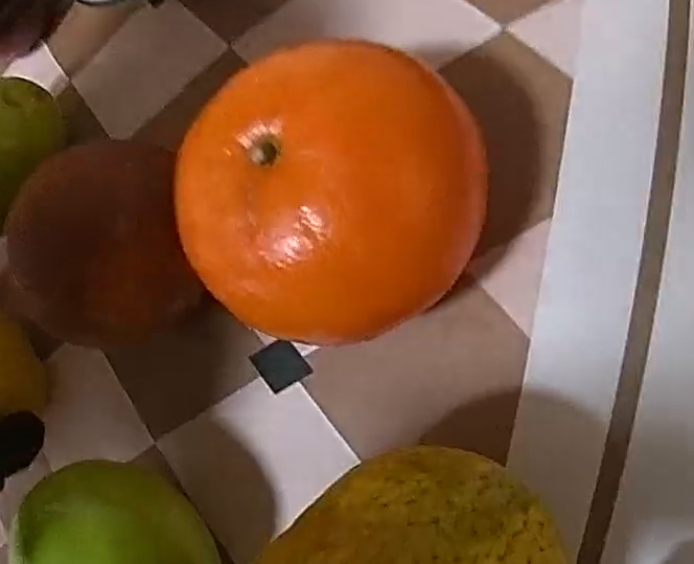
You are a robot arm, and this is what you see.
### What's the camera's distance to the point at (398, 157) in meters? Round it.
The depth is 0.11 meters.

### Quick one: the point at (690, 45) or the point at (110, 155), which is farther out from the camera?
The point at (110, 155) is the farther one.

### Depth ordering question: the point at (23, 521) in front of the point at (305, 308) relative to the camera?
No

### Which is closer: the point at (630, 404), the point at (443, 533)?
It's the point at (443, 533).

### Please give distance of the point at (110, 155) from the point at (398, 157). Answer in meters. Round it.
My estimate is 0.08 meters.

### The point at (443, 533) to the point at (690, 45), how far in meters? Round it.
About 0.11 meters apart.

